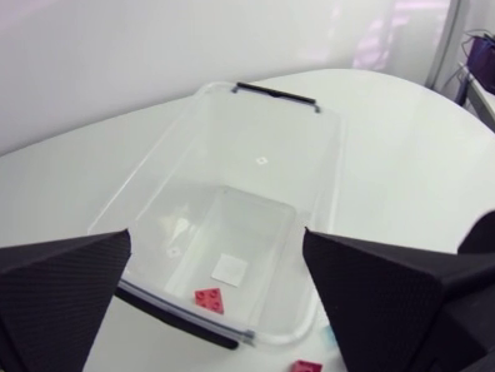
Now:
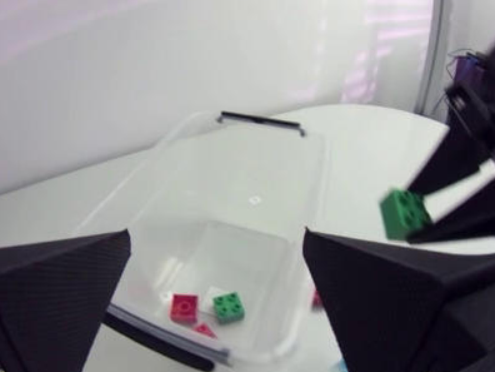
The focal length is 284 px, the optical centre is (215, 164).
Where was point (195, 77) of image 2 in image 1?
[209, 37]
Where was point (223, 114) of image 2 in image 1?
[238, 85]
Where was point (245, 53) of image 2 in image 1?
[260, 15]
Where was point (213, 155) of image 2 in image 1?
[227, 124]
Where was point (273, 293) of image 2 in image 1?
[278, 260]
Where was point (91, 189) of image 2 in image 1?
[103, 150]
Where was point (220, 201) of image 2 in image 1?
[232, 166]
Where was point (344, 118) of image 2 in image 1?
[356, 85]
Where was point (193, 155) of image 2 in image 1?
[208, 124]
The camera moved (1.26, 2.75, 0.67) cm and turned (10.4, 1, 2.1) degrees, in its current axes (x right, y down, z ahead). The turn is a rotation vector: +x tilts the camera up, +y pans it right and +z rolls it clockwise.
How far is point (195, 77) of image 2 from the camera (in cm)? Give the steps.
Same point in image 1: (209, 37)
Lens distortion: too large to triangulate
Depth ≈ 63.4 cm
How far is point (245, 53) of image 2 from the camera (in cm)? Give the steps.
Same point in image 1: (260, 15)
Lens distortion: too large to triangulate
Depth ≈ 66.0 cm
